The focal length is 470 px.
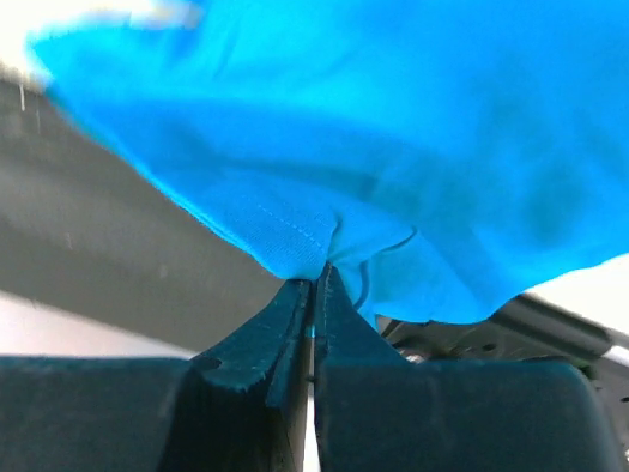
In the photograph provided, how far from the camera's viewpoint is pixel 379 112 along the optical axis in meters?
0.17

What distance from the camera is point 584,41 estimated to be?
0.15 meters

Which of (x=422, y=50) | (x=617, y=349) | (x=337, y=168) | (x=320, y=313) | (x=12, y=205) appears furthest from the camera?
(x=617, y=349)

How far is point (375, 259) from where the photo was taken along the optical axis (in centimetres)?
19.4

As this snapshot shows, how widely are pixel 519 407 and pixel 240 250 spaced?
19.4cm

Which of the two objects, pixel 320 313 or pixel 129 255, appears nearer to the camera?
pixel 320 313

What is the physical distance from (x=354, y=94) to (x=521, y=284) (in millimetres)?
123

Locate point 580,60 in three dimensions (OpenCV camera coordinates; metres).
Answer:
(0.091, -0.060, 0.154)

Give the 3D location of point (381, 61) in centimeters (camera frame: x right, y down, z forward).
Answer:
(2.3, -5.9, 15.7)

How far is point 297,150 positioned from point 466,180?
2.65 inches

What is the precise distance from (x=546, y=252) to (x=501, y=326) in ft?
0.17

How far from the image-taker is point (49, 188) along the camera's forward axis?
201 mm

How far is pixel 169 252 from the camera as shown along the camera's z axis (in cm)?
22.1

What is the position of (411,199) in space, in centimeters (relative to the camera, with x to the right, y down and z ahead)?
(3.9, -1.5, 19.0)

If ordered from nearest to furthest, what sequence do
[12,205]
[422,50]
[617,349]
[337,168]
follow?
[422,50], [337,168], [12,205], [617,349]

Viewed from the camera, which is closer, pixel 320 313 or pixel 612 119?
pixel 320 313

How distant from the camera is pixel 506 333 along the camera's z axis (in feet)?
0.78

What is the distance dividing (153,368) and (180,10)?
149mm

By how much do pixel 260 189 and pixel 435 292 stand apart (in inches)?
3.67

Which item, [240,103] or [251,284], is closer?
[240,103]

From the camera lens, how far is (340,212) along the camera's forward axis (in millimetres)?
188

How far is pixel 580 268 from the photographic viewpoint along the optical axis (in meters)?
0.21

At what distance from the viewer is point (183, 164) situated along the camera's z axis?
18.5 cm
